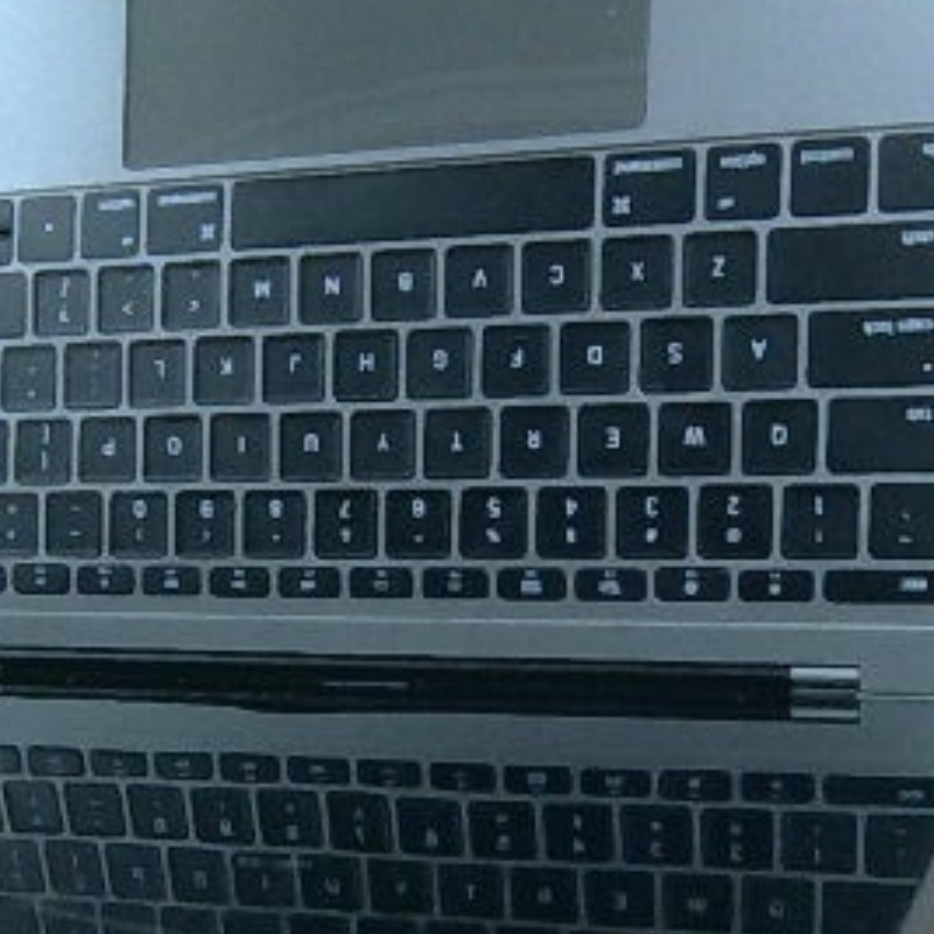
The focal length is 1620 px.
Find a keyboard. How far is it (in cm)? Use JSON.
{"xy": [561, 383], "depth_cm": 36.9}
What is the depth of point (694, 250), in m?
0.360
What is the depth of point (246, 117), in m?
0.395
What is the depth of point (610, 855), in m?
0.232
